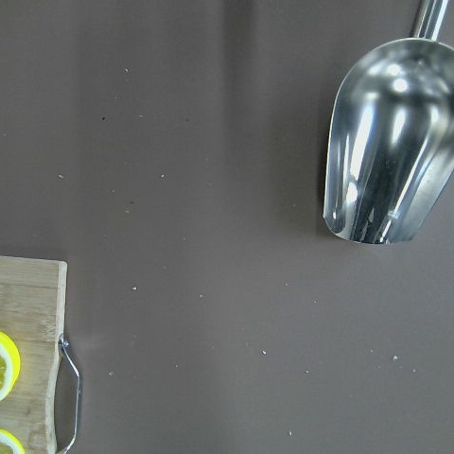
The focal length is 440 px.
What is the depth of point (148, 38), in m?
0.356
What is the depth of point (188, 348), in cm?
36.1
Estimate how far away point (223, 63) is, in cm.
35.1
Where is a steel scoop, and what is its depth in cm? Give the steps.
Position in the image: (407, 103)
Edge pixels: (342, 237), (439, 43)
Apparent span = sqrt((439 - 342)^2 + (237 - 43)^2) = 217 px
Real span ≈ 15.0 cm
Depth = focal length * real span / apparent span = 440 * 15.0 / 217 = 30.4 cm
